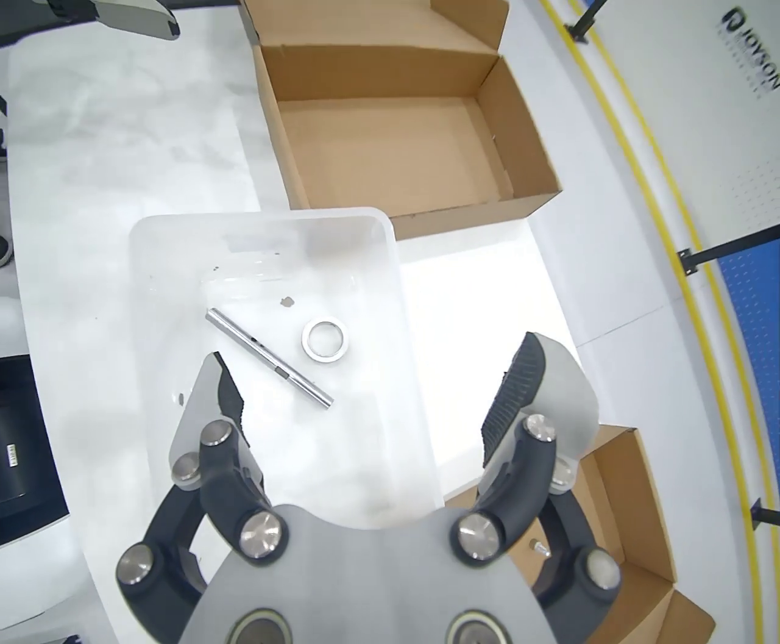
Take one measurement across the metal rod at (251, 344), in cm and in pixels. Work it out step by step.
Physical size ≈ 15.4 cm
Endpoints: (207, 311), (330, 404)
Size in pixels = √((330 - 207)² + (404 - 311)²) = 154 px
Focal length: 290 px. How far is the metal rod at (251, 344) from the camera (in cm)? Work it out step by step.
Distance = focal length × physical size / size in pixels = 290 × 15.4 / 154 = 29.0 cm
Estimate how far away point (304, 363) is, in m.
0.31
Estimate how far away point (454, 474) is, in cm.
33.3
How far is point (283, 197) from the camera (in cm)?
34.2
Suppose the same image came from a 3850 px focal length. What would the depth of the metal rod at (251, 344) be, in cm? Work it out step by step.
Distance = focal length × physical size / size in pixels = 3850 × 15.4 / 154 = 385.0 cm
